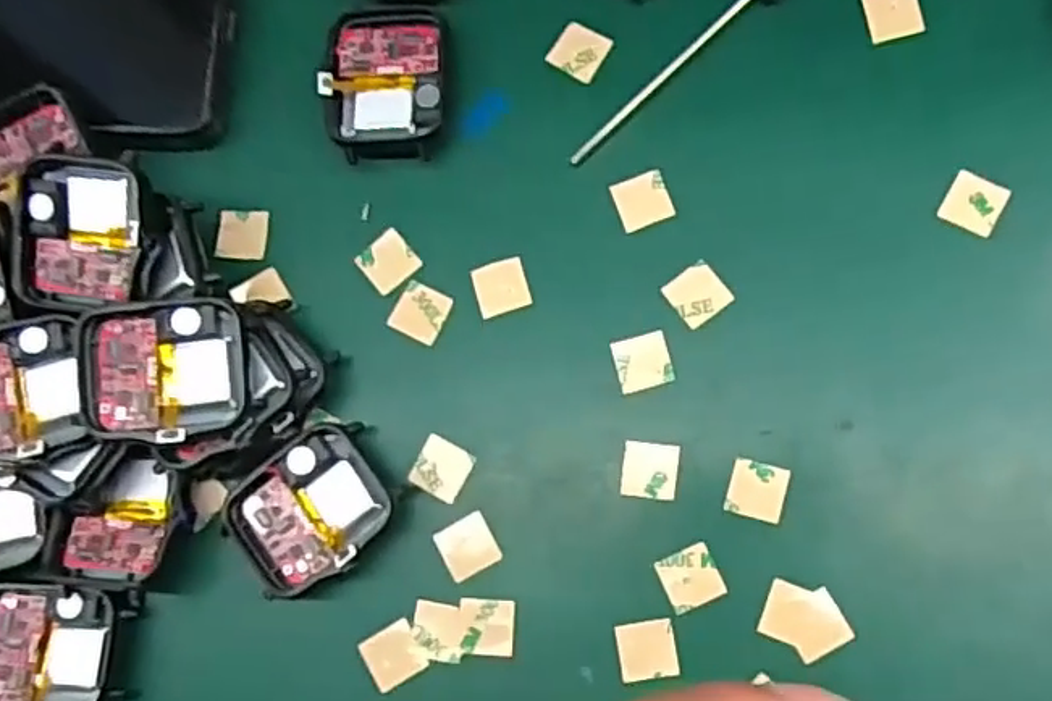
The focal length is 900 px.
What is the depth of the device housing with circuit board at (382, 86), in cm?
27.1
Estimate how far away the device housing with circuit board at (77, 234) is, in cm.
25.1
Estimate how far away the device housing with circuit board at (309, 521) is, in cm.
25.5
